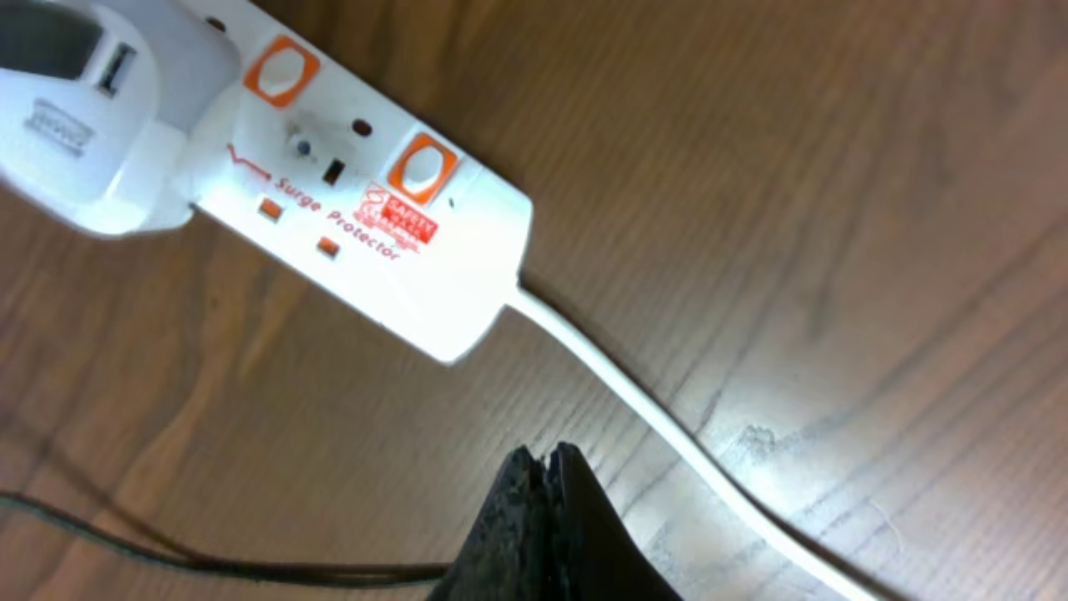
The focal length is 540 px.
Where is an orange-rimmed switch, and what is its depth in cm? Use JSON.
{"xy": [424, 167], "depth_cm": 17.8}
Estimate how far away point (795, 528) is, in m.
0.229
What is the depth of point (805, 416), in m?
0.219
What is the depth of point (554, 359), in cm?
21.4
